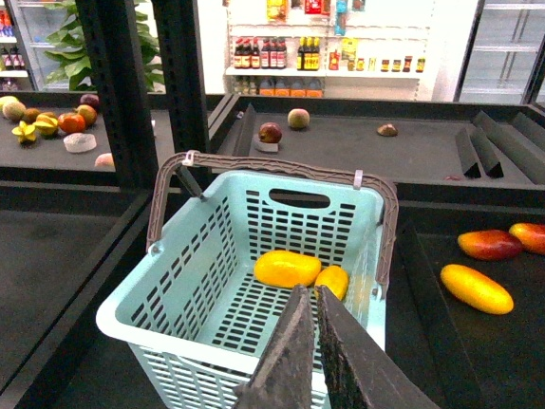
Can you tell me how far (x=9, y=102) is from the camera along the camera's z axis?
5.093 ft

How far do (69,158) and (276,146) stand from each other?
680mm

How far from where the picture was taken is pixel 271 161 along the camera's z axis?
0.444 meters

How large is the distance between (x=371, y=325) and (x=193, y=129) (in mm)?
617

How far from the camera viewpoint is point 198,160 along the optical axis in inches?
18.09

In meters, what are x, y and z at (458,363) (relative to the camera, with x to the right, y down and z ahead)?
(0.261, 0.224, 0.523)

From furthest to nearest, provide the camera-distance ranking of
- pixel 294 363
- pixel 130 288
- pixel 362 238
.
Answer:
pixel 362 238
pixel 130 288
pixel 294 363

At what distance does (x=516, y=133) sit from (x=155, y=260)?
1.496 metres

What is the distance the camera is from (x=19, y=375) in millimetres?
468

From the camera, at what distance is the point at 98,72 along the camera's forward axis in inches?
30.62

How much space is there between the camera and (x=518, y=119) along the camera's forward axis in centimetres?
150.8

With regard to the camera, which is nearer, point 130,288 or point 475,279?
point 130,288

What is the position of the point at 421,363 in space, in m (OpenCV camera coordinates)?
(0.227, 0.244, 0.570)

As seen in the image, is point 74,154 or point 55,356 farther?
point 74,154

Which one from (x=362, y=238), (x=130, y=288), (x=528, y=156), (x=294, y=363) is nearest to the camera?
(x=294, y=363)

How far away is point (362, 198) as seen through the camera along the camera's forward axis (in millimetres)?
633

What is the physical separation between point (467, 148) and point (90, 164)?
1.220 meters

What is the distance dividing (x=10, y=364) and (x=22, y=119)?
4.551 ft

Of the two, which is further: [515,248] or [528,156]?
[528,156]

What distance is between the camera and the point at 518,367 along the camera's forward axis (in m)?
0.560

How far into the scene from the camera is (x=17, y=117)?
5.121 feet

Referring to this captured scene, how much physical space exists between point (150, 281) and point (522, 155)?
123.6 cm

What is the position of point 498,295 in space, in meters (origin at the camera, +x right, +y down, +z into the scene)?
(0.384, 0.155, 0.636)
